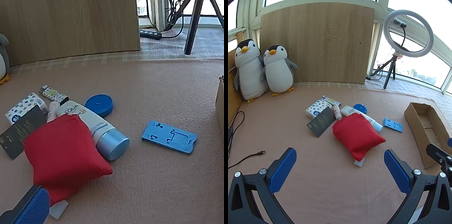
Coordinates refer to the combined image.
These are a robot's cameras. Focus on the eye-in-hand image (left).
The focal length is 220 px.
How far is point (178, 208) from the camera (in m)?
0.253
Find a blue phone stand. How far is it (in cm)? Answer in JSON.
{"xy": [168, 136], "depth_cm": 31.9}
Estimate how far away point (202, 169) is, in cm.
28.5
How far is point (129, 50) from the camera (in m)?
0.505
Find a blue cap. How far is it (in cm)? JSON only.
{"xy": [113, 145], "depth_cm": 29.4}
